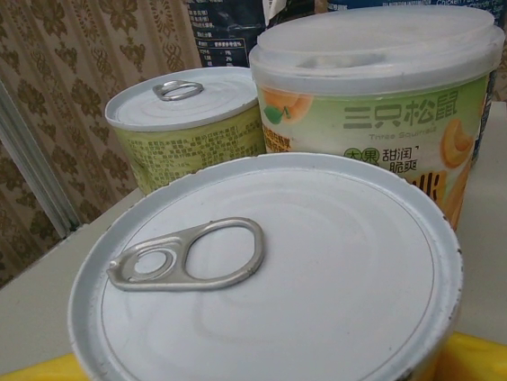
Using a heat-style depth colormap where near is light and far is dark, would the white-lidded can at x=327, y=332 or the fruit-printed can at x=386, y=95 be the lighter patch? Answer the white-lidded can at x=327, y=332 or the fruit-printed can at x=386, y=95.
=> The white-lidded can.
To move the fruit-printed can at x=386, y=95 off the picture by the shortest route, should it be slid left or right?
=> Right.
